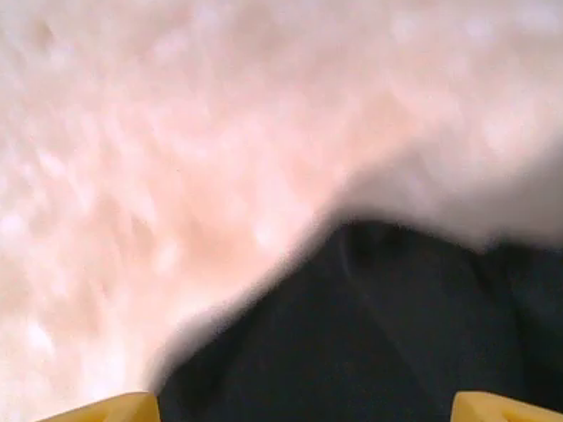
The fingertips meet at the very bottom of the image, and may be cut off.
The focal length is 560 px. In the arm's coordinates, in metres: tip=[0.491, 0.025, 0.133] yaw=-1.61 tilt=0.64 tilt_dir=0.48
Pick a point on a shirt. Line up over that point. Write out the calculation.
Shirt: pixel (416, 359)
Spot straight below the gripper: (409, 338)
Gap right in the picture ≈ 0.002 m
Gap up in the picture ≈ -0.007 m
Picture right, in the arm's axes = (cos(yaw), sin(yaw)) = (cos(-1.61), sin(-1.61)) = (-0.039, -0.999)
Picture up, in the arm's axes = (-sin(yaw), cos(yaw)) = (0.999, -0.039)
Move = gap right × picture right + gap up × picture up = 0.002 × (-0.039, -0.999) + (-0.007) × (0.999, -0.039) = (-0.007, -0.002) m
Goal = tip + move = (0.491, 0.025) + (-0.007, -0.002) = (0.484, 0.023) m
Length of the move = √((-0.007)² + (-0.002)²) = 0.007 m
Lined up already (within 0.02 m)? 0.007 < 0.02, so yes
